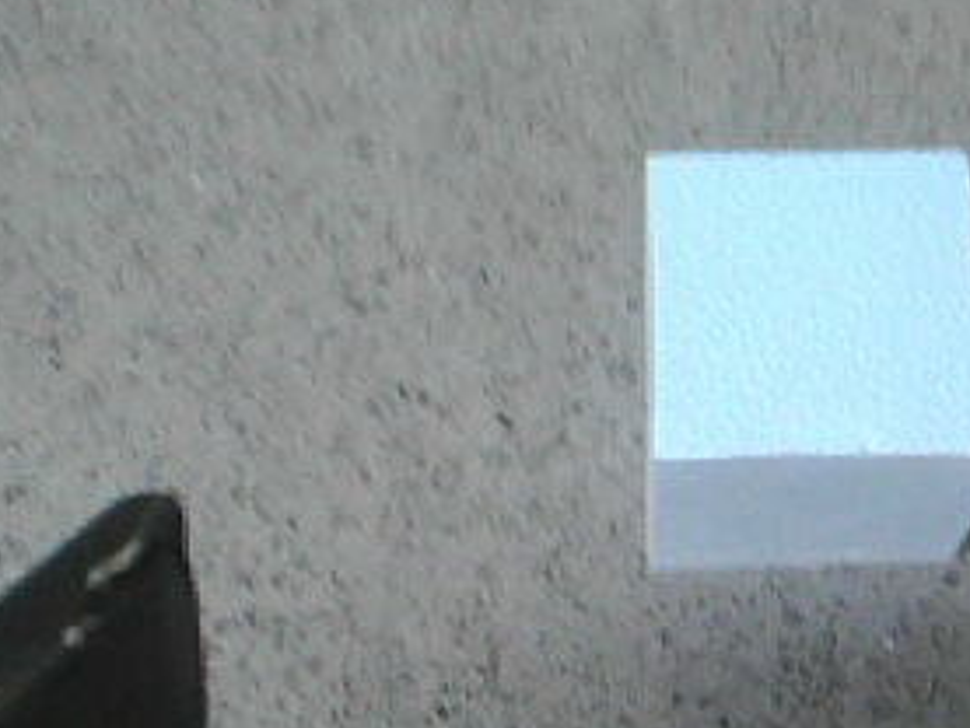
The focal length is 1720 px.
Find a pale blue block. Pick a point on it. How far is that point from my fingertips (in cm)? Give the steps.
Where the fingertips would meet: at (736, 611), depth ≈ 11.7 cm
Pale blue block: at (824, 386), depth ≈ 28.9 cm
Forward = object depth - fingertip depth = 28.9 - 11.7 = 17.2 cm
Right of the fingertips ≈ 1.9 cm
Down from the fingertips ≈ 1.0 cm
Total distance = √(forward² + right² + down²) = √(17.2² + 1.9² + 1.0²) = 17.3 cm
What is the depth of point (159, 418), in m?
0.347
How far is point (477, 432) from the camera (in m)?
0.347
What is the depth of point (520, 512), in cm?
33.9
